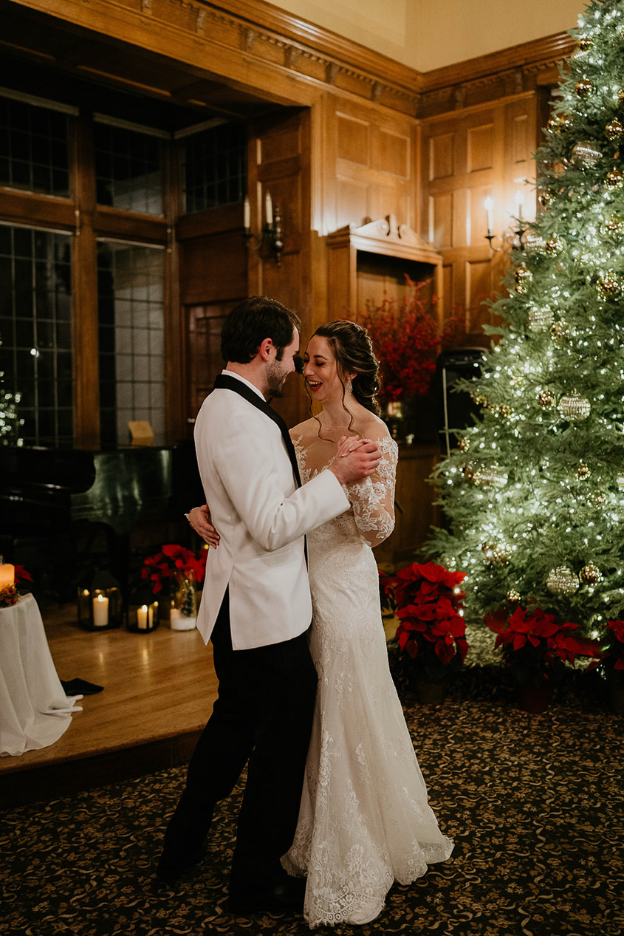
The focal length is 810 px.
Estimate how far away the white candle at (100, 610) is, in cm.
488.7
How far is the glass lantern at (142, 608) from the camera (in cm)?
485.9
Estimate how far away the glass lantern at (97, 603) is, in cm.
494.1
